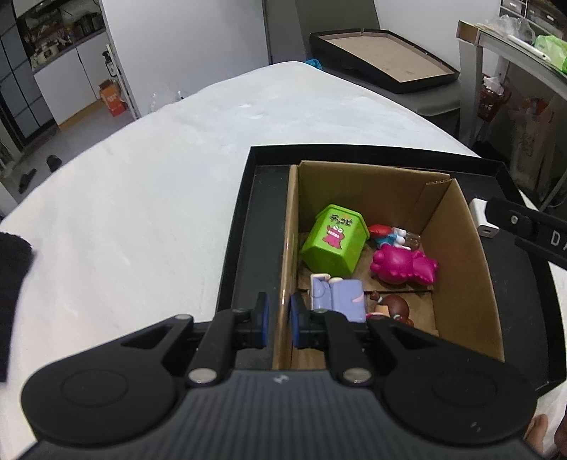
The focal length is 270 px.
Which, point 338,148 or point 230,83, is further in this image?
point 230,83

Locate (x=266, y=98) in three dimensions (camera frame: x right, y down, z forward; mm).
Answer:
(-26, -293, 509)

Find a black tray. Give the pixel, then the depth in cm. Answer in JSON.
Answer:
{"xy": [245, 226], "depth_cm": 30.5}

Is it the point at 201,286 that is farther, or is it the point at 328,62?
the point at 328,62

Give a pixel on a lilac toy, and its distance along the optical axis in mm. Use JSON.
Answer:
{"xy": [337, 295], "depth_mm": 199}

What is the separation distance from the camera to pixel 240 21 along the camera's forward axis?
1.172m

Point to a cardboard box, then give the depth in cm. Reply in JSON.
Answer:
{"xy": [457, 255], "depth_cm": 18.8}

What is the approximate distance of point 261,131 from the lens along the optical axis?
1.421ft

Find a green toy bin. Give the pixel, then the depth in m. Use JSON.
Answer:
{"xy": [333, 241], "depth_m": 0.215}

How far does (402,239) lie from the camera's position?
0.780 ft

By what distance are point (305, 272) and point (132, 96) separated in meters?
1.519

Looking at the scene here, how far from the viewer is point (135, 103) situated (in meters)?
1.211

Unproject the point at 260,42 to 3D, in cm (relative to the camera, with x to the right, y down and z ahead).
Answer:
(-11.6, -122.4, 134.4)

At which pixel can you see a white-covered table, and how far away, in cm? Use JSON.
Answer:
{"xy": [142, 219], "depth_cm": 33.9}

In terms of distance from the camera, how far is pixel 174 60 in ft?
3.765

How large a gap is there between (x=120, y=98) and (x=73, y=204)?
1730 millimetres

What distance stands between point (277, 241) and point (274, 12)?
1.557m

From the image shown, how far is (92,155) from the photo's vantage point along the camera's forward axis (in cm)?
47.3

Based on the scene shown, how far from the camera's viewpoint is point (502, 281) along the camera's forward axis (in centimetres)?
23.1

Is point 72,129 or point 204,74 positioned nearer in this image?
point 204,74

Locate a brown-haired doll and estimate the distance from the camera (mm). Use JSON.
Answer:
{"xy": [392, 308], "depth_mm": 207}

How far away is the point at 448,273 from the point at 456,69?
86.5 cm

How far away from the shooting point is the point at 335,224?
22.5cm
